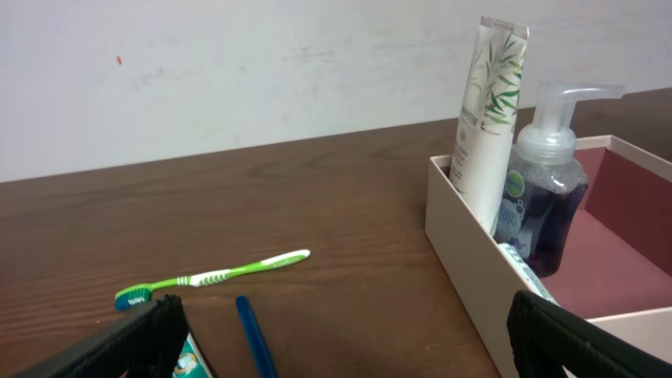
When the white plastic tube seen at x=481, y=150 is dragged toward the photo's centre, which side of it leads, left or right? Left
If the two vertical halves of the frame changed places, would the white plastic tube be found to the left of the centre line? Yes
